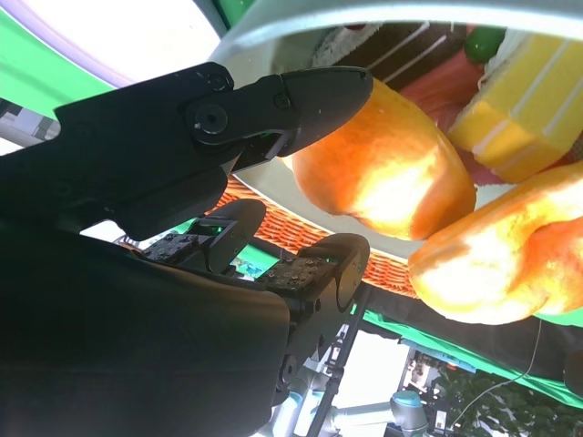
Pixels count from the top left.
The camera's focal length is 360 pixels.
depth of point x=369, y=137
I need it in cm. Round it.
~12 cm
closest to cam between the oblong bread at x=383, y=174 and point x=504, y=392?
The oblong bread at x=383, y=174
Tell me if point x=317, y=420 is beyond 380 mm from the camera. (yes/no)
Yes
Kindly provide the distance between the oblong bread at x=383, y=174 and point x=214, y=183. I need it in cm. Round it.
~6 cm
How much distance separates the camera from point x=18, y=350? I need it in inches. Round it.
~2 in
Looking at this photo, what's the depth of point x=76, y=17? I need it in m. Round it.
~0.25 m
